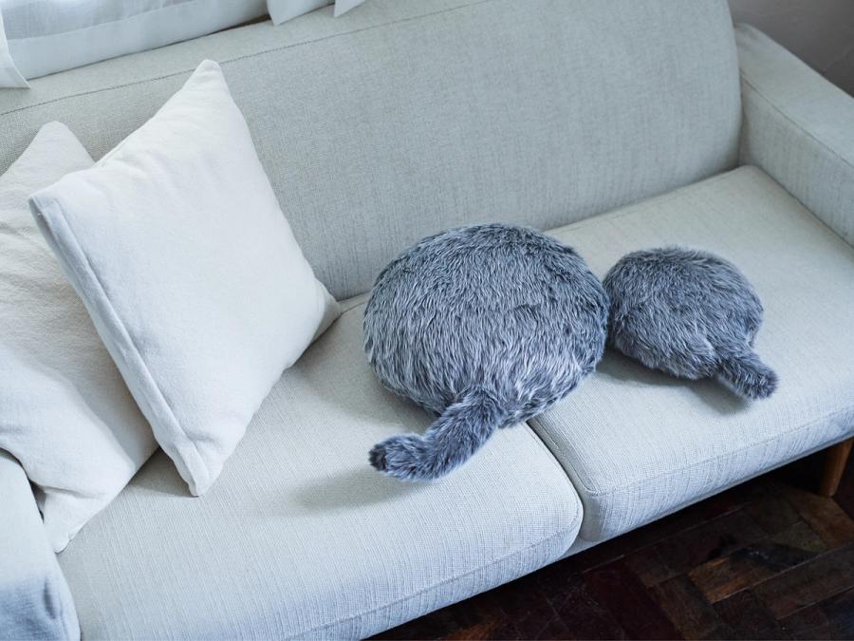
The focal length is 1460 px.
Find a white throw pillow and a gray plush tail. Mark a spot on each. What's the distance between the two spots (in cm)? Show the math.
White throw pillow: pixel (190, 273), depth ~ 186.3 cm
Gray plush tail: pixel (441, 440), depth ~ 187.7 cm
Offset in the image plane ~ 38.5 cm
Depth offset = 187.7 - 186.3 = 1.4 cm
Straight-line distance = sqrt(offset in the image plane**2 + depth offset**2) = sqrt(38.5**2 + 1.4**2) = 38.5 cm
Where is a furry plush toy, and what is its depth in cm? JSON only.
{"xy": [480, 338], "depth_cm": 194.5}
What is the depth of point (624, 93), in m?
2.368
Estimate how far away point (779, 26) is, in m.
2.828
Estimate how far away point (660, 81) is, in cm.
239.4
